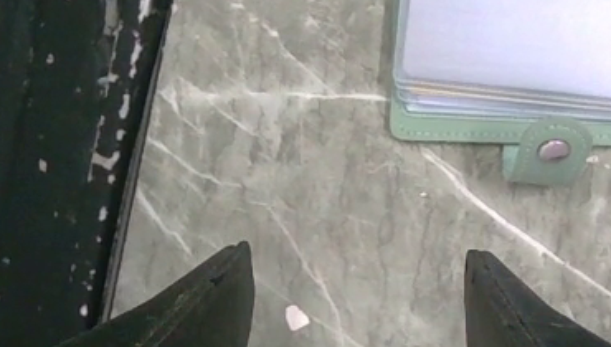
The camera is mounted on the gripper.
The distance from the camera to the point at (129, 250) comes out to 28.8 cm.
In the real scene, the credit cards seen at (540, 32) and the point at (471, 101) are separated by 3.3 cm, point to point.
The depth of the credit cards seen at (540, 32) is 23.3 cm.
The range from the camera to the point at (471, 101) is 24.1 cm.
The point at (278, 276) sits 27.7 cm from the camera.
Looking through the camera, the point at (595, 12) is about 22.9 cm away.
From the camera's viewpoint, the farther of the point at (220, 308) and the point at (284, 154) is the point at (284, 154).
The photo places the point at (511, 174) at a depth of 24.3 cm.
